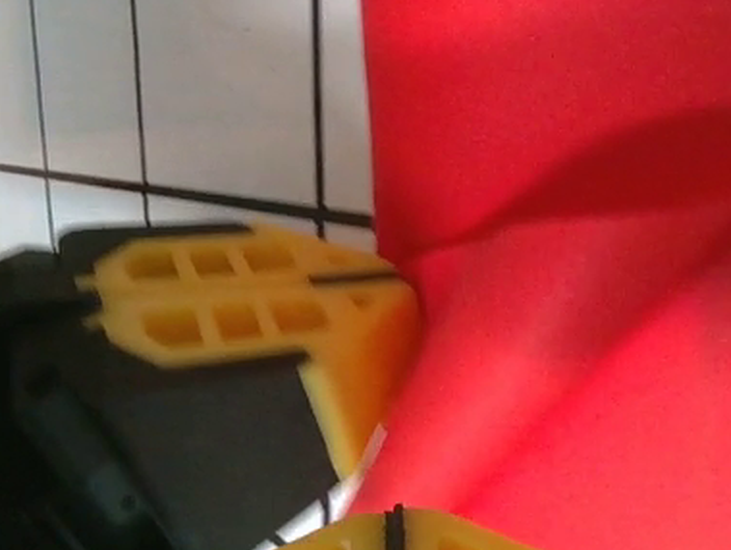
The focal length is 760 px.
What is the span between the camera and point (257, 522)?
146 millimetres

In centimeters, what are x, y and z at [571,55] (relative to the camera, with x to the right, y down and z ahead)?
(3.5, -3.7, 12.9)

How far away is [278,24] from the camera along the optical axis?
0.191m

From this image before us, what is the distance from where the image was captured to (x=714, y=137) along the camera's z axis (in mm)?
112

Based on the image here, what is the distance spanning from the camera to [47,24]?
313 mm

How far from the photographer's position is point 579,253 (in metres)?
0.122

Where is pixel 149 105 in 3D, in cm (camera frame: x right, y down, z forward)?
(-7.1, -5.6, 25.2)

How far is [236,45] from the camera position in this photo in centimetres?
20.7

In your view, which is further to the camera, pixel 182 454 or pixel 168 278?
pixel 168 278

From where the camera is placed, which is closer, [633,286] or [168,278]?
[633,286]

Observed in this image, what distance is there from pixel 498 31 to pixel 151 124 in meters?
0.148

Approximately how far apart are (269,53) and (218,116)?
3.2cm

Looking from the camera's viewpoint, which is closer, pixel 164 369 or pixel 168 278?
pixel 164 369

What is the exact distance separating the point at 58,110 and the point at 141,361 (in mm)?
225

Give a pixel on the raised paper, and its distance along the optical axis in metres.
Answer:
[629,442], 0.131 metres

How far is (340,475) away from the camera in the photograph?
149mm

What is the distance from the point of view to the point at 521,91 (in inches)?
5.42
